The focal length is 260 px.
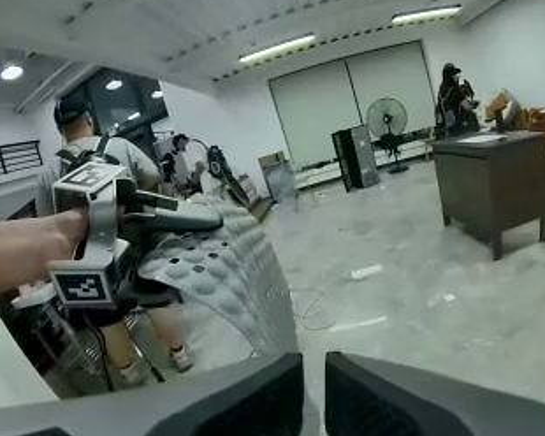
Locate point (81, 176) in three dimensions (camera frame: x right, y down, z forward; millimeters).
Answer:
(-220, -48, 280)

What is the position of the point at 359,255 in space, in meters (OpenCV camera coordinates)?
(0.728, 0.319, 2.141)

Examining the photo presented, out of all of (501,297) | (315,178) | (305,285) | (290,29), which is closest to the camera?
(501,297)

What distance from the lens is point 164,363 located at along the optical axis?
1636 millimetres

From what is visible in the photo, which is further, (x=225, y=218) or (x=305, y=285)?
(x=305, y=285)

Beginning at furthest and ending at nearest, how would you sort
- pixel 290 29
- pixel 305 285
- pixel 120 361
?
pixel 290 29, pixel 305 285, pixel 120 361

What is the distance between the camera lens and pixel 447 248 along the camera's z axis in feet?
5.637

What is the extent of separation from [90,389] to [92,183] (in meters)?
2.087

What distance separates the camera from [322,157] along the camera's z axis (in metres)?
5.835

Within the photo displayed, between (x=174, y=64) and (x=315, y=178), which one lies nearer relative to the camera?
(x=174, y=64)

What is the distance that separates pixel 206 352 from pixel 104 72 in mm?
7886

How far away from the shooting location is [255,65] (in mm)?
5341

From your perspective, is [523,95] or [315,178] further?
[315,178]

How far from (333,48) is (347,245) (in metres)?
4.646

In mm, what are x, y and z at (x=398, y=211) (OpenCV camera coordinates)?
(1403, -77, 2773)

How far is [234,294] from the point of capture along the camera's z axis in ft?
0.815

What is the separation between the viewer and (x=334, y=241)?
103.03 inches

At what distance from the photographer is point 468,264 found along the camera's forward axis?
4.725ft

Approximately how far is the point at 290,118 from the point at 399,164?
2608 mm

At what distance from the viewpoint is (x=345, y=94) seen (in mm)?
5334

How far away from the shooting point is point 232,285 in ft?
0.835

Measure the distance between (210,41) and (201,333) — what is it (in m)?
3.833

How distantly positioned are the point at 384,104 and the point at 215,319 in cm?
462.1
